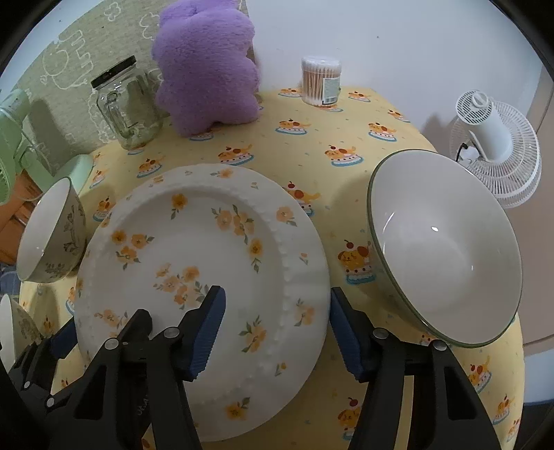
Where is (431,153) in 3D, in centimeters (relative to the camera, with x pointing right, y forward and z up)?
(10.7, 10.8, 5.7)

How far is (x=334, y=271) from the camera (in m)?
0.150

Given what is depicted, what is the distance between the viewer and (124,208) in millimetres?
156

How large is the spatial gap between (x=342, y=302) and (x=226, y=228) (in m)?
0.100

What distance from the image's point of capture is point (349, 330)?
3.18 inches

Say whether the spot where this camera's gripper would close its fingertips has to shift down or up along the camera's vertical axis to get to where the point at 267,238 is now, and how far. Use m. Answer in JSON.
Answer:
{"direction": "up", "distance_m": 0.036}

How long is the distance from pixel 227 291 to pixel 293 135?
18.6 centimetres

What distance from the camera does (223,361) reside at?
0.117 meters

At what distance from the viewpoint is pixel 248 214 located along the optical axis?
14.7 centimetres

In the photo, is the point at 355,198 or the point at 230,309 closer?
the point at 230,309

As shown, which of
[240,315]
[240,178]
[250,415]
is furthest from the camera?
[240,178]

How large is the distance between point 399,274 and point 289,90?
12.84 inches

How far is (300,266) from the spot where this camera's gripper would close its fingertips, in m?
0.026

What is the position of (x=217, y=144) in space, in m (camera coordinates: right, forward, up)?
(-0.069, 0.232, 0.110)

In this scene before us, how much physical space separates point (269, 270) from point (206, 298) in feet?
0.149

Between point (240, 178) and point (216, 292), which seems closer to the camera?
point (216, 292)

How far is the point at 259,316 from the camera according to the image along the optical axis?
0.124 meters

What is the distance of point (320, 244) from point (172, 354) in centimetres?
9.8

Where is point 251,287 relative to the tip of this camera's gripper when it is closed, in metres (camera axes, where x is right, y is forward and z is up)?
(-0.017, 0.012, 0.003)

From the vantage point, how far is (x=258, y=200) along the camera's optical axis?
0.145 m

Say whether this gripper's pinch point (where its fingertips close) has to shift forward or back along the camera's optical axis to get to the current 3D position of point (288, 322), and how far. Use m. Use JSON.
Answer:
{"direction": "back", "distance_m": 0.023}

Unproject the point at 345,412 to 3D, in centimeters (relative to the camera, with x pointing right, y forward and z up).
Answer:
(4.6, 10.0, -11.6)

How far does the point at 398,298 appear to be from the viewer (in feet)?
0.243

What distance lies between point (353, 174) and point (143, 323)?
8.70 inches

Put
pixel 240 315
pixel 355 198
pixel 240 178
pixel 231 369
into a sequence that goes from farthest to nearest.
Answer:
1. pixel 355 198
2. pixel 240 178
3. pixel 240 315
4. pixel 231 369

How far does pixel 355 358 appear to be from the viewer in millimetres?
69
